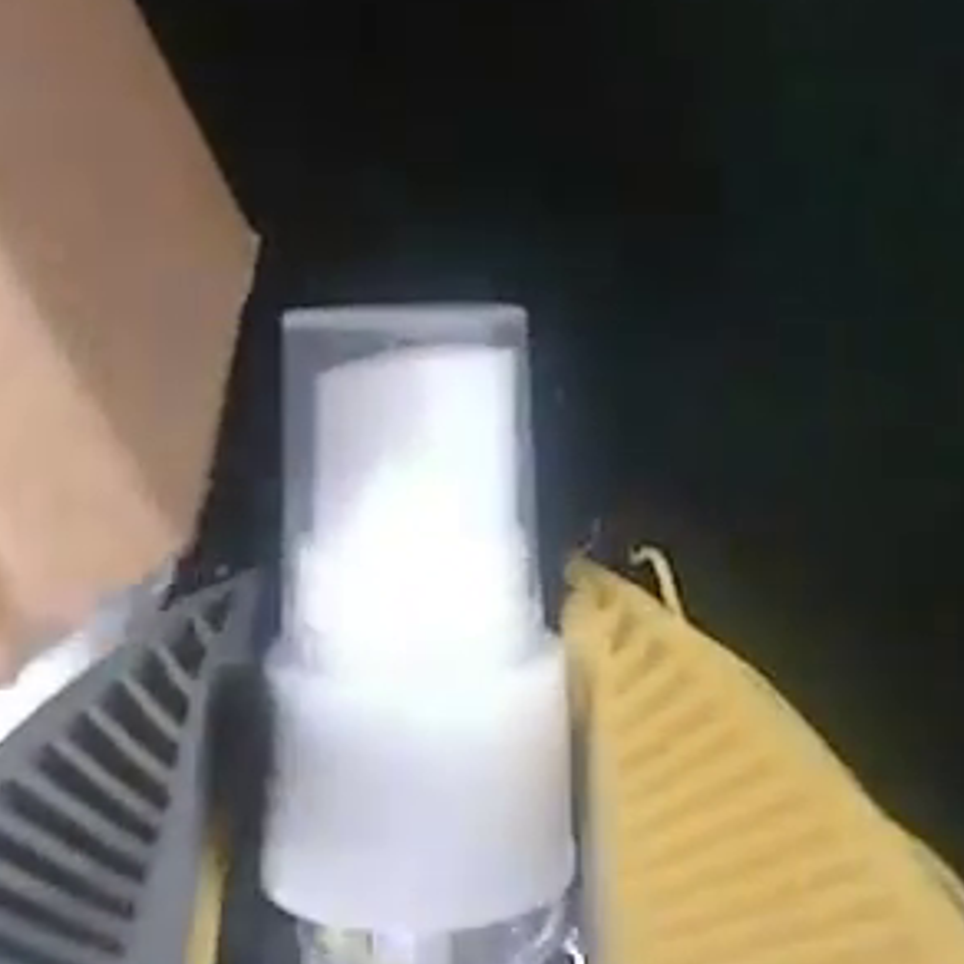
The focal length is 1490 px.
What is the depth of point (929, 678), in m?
0.13
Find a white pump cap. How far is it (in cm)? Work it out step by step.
Pixel: (420, 797)
Edges: (285, 620), (539, 620)
Size in pixels = 539 − 285 = 254 px
True size ≈ 2.0 cm
Distance = focal length × true size ÷ size in pixels = 1490 × 2.0 ÷ 254 = 11.7 cm
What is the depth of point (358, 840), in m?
0.11
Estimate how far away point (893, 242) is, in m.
0.12
